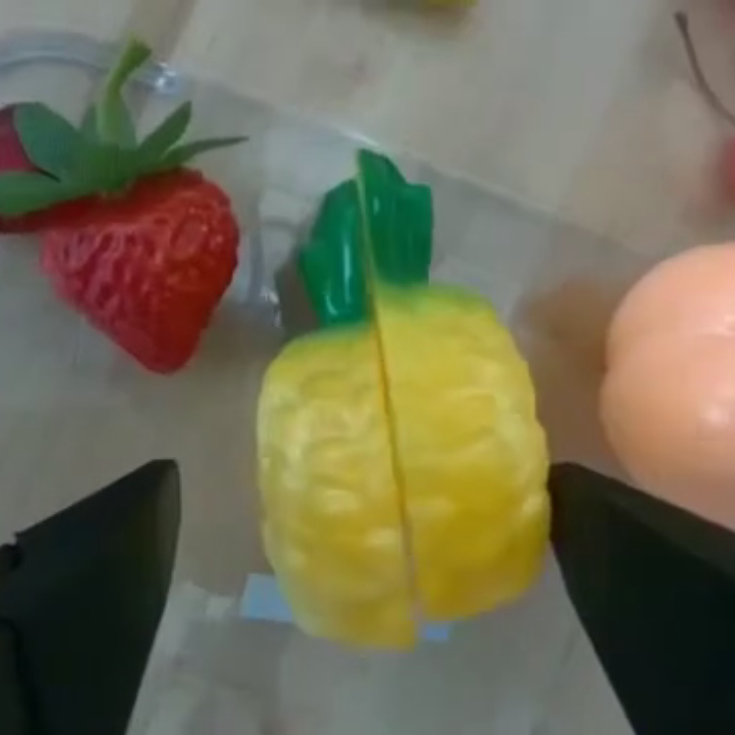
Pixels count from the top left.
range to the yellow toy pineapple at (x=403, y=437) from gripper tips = 2.0 centimetres
